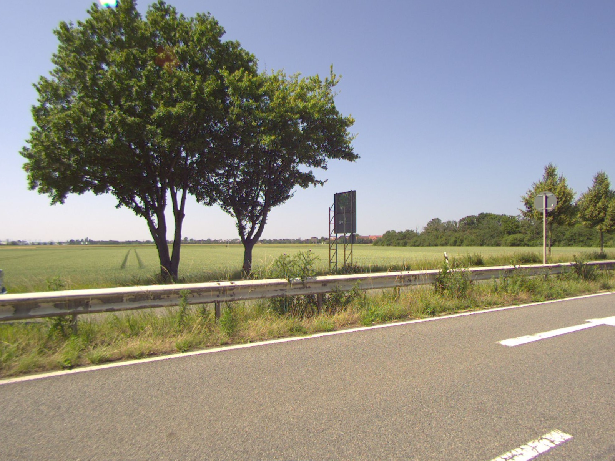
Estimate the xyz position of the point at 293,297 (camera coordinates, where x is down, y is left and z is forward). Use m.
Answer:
(1.15, 0.25, 6.79)

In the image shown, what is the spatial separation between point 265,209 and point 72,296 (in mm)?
17488

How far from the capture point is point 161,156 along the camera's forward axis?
17.8m

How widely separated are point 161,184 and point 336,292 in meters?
14.1

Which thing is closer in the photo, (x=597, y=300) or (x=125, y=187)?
(x=597, y=300)

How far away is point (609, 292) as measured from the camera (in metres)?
10.3

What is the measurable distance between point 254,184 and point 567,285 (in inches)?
614

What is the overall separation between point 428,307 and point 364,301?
134 cm

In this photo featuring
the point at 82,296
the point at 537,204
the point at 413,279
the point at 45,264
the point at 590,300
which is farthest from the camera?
the point at 537,204

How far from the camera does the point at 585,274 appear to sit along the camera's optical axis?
39.0 ft

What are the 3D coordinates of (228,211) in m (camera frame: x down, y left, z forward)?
(-0.97, 4.23, 20.15)

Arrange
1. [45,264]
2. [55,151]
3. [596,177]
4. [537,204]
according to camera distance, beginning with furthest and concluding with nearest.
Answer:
[596,177]
[55,151]
[537,204]
[45,264]

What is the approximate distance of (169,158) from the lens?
18417 mm

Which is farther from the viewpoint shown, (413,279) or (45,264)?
(413,279)

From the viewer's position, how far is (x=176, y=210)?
20002mm

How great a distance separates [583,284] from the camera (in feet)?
36.9

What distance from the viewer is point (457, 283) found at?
8643 mm

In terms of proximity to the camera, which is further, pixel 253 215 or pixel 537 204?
pixel 253 215

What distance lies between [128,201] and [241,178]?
6188 mm

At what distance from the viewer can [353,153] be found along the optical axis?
67.8 ft

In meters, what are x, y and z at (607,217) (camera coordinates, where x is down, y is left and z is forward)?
(-1.45, -35.51, 46.32)

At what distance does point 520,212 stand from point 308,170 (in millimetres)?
29953

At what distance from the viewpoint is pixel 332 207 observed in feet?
74.0
